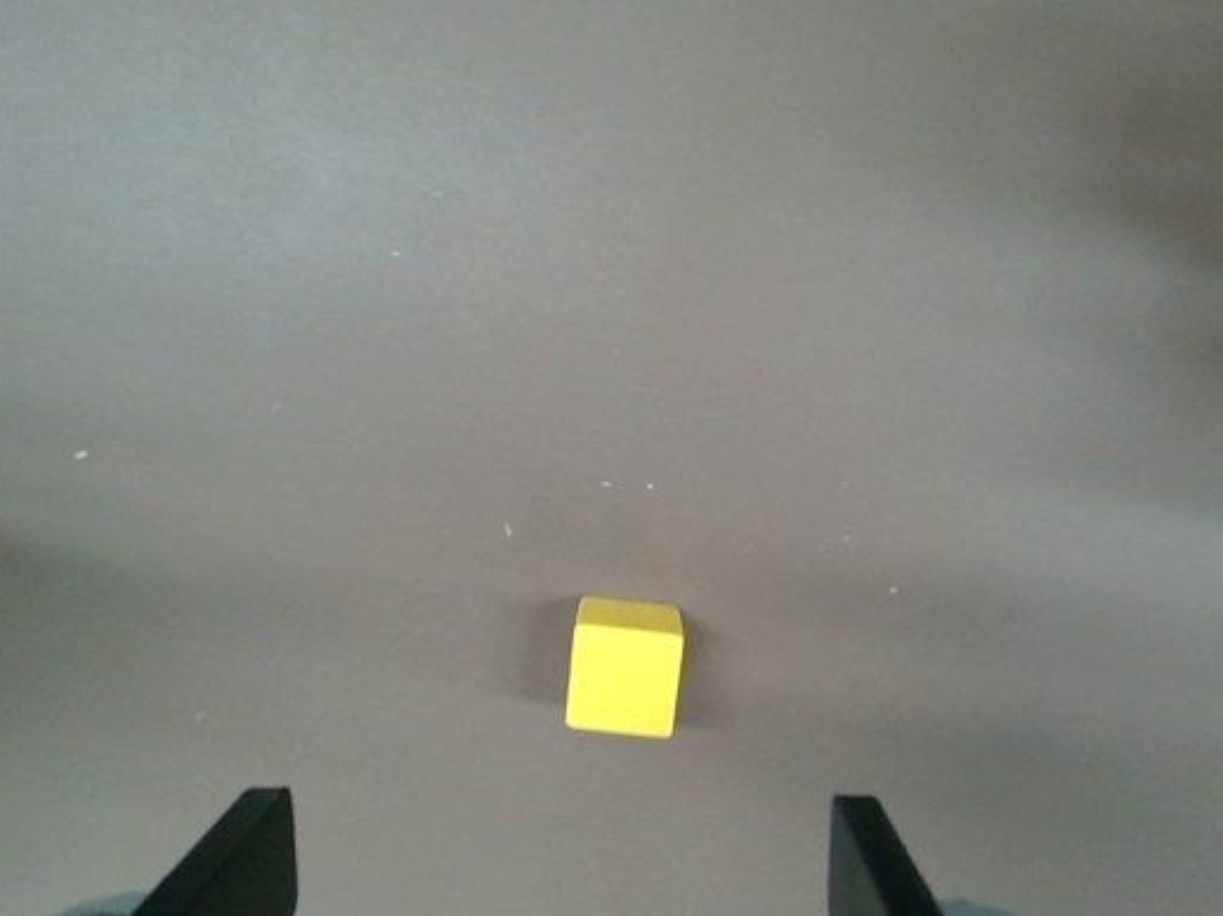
how wide the block is, in millimeters? Answer: approx. 51 mm
The block is how far from the camera, in millimeters? Answer: approx. 410 mm
